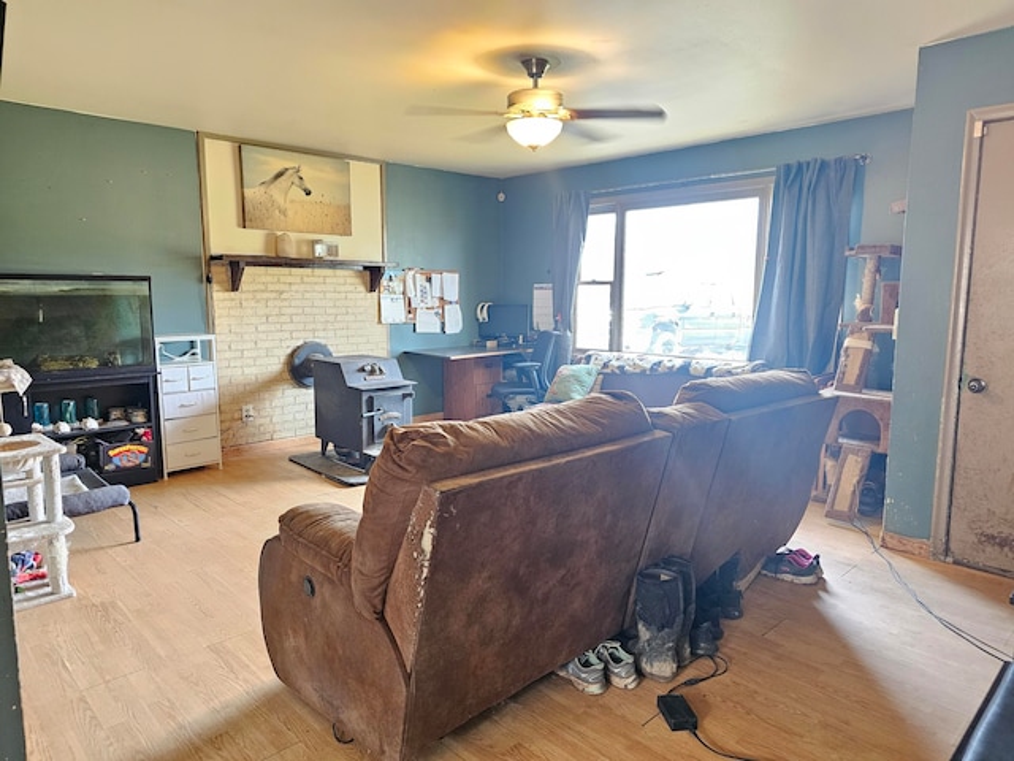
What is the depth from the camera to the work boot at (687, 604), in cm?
226.4
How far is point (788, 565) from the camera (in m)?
3.006
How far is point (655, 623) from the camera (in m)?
2.178
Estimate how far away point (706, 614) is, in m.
2.453
